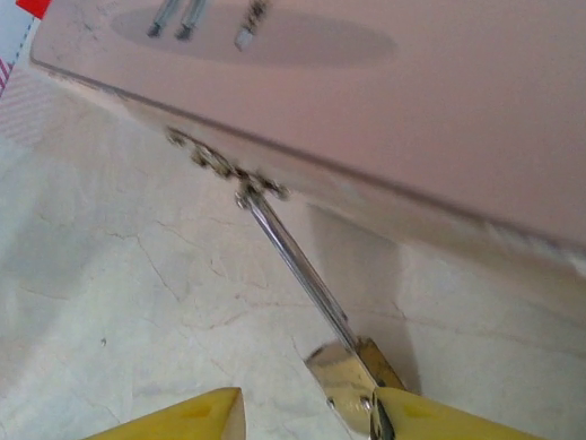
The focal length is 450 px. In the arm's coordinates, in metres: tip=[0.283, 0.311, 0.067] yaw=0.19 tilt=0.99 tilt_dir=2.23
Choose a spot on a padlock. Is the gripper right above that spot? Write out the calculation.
Padlock: pixel (352, 376)
Going straight down, the gripper lands at: (409, 413)
Offset right in the picture: about -0.008 m
Offset up in the picture: about 0.010 m
Picture right, in the arm's axes = (cos(yaw), sin(yaw)) = (cos(0.19), sin(0.19)) = (0.982, 0.189)
Picture up, in the arm's axes = (-sin(yaw), cos(yaw)) = (-0.189, 0.982)
Move = offset right * picture right + offset up * picture up = -0.008 * (0.982, 0.189) + 0.010 * (-0.189, 0.982) = (-0.010, 0.008) m
Target = tip + move = (0.283, 0.311) + (-0.010, 0.008) = (0.273, 0.319) m
Distance to move = sqrt((-0.010)^2 + 0.008^2) = 0.013 m
Lined up (within 0.02 m)? 0.013 < 0.02, so yes
